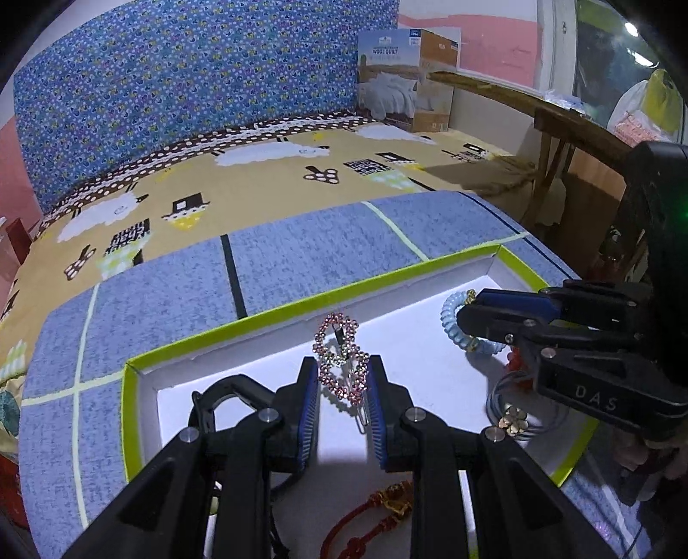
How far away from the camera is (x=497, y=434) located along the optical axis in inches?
2.49

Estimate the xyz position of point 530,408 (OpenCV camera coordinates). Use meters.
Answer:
(0.118, 0.070, 0.122)

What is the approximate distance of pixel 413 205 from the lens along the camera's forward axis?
28.7 centimetres

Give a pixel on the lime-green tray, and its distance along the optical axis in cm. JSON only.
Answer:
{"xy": [275, 312], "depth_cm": 13.7}

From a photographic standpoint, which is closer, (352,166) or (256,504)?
(256,504)

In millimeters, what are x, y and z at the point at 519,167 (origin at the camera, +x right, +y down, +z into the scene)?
(620, -443, 681)

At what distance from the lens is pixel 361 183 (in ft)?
1.64

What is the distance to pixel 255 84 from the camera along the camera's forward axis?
0.84m

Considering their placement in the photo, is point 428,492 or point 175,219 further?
point 175,219

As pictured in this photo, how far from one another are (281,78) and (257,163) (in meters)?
0.68

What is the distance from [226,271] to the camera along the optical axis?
0.666 feet

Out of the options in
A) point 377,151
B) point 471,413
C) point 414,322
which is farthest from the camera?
point 377,151

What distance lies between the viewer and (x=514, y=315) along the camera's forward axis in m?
0.12

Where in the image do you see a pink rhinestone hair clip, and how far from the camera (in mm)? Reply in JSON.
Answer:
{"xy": [341, 357], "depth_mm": 128}

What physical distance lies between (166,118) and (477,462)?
1.28m

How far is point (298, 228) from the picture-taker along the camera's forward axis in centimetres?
24.3

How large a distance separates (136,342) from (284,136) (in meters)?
0.96

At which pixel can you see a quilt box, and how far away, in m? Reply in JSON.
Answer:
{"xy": [404, 82], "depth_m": 0.831}

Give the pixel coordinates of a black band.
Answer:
[215,398]

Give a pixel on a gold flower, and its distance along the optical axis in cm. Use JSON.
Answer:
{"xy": [514, 417], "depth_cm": 10.9}

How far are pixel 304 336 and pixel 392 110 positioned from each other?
48.18 inches

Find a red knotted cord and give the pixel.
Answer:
(379, 516)

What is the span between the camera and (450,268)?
0.18 metres
